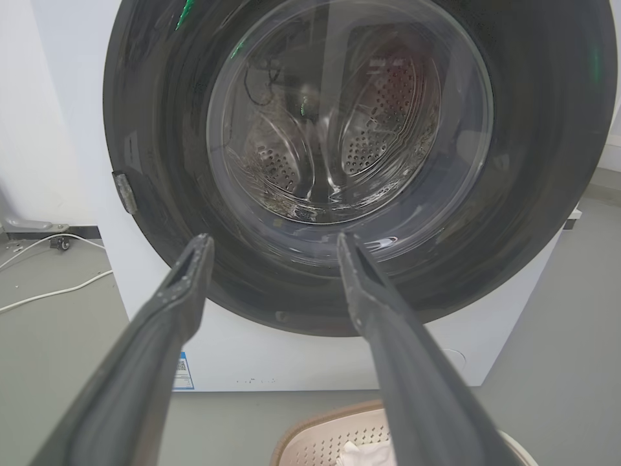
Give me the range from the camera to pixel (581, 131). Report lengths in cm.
31.9 centimeters
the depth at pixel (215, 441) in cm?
54.4 centimeters
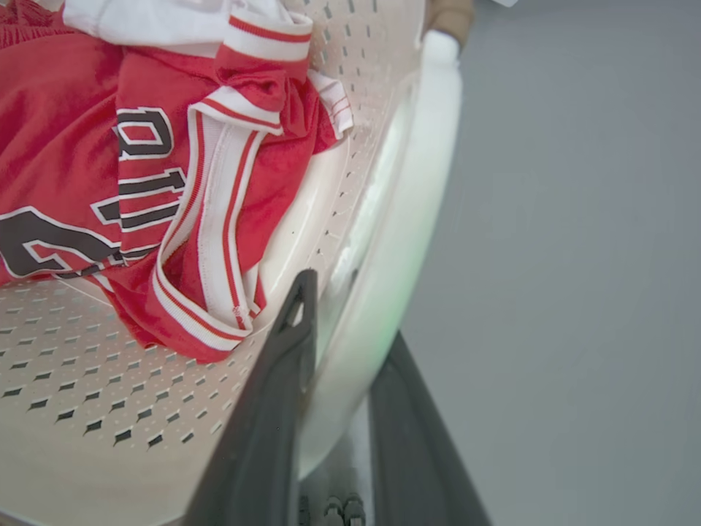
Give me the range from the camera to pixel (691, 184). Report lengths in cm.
43.2 centimeters
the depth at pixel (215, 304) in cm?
21.9 centimeters
